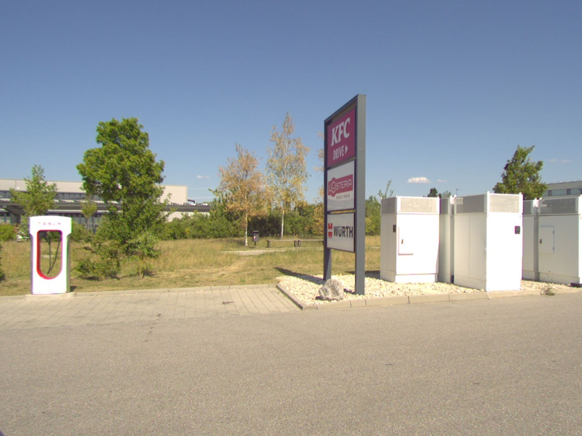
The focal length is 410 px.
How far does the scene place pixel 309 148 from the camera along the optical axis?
103ft

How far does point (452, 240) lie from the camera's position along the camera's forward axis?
421 inches

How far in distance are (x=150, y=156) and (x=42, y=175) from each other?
783 inches

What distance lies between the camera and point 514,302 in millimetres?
8545

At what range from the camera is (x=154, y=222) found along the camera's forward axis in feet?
53.2

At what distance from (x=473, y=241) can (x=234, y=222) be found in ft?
82.6

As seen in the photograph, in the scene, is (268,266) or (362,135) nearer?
(362,135)

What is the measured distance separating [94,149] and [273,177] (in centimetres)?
1624

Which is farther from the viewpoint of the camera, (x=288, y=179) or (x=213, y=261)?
(x=288, y=179)

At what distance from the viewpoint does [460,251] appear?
1034 cm

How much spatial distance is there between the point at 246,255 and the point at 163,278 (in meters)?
8.22

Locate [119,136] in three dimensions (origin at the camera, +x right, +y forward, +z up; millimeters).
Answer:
(-6405, 16036, 2978)

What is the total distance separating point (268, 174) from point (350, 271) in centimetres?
1771

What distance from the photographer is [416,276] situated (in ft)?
35.2

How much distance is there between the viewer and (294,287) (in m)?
10.3

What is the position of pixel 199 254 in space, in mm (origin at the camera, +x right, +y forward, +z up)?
(-3850, 17841, -1531)

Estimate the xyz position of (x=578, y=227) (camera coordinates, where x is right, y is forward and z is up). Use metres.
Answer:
(7.26, 10.05, -0.25)

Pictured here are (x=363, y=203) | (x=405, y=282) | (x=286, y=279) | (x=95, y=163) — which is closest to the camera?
(x=363, y=203)

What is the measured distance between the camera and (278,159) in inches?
1211

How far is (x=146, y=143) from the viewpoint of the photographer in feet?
54.2

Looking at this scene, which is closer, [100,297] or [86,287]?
[100,297]

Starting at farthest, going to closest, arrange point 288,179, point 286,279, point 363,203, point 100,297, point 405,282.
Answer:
point 288,179 → point 286,279 → point 405,282 → point 100,297 → point 363,203

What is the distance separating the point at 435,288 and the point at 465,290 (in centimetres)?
70
